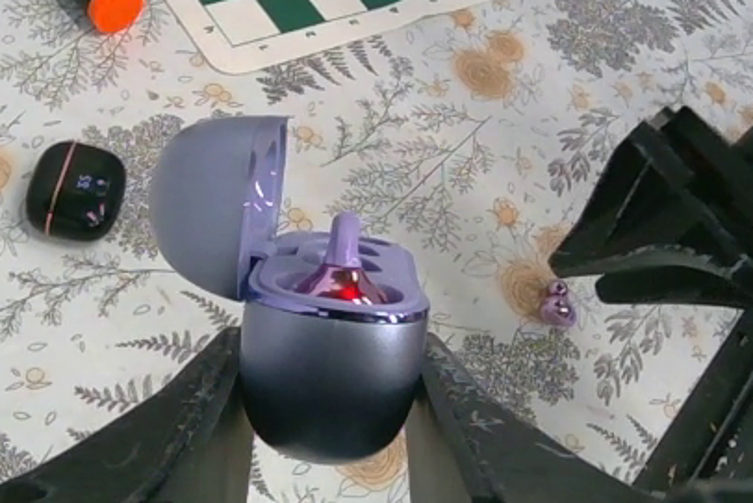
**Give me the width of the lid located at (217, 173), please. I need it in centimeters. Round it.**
2 centimeters

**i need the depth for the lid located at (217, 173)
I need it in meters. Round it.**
0.11 meters

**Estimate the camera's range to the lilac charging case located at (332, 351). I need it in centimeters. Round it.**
11 centimeters

